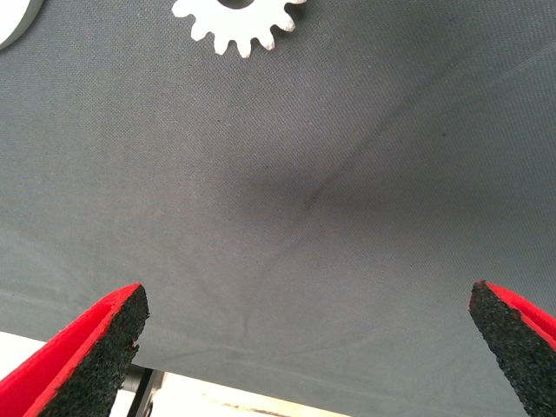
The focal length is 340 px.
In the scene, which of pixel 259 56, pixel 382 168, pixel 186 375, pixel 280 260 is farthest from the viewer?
pixel 186 375

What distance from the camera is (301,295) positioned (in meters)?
0.20

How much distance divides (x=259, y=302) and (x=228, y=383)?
0.10 metres

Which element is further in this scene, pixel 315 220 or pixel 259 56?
pixel 315 220

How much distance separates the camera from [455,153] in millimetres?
141

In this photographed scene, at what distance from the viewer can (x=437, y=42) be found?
0.374 ft

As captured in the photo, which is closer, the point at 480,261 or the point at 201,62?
the point at 201,62

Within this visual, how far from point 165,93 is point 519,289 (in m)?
0.21

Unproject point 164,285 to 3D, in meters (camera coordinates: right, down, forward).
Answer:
(-0.068, 0.042, 0.199)

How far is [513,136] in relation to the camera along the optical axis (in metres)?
0.14

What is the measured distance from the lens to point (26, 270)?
19.6 cm

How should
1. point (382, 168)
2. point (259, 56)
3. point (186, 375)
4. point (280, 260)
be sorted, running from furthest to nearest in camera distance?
point (186, 375)
point (280, 260)
point (382, 168)
point (259, 56)

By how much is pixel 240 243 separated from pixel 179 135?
0.07 metres

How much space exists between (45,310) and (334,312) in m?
0.19

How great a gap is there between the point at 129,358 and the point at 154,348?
0.18m

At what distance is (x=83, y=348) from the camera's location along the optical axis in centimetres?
6.9

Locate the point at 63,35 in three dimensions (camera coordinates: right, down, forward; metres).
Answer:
(-0.077, -0.064, 0.118)

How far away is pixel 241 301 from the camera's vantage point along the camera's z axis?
20.6 centimetres

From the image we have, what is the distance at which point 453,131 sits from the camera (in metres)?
0.14

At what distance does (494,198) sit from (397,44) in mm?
88

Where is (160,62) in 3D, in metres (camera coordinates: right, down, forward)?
(-0.043, -0.055, 0.121)

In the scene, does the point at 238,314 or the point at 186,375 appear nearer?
the point at 238,314

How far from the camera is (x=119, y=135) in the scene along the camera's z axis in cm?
13.9
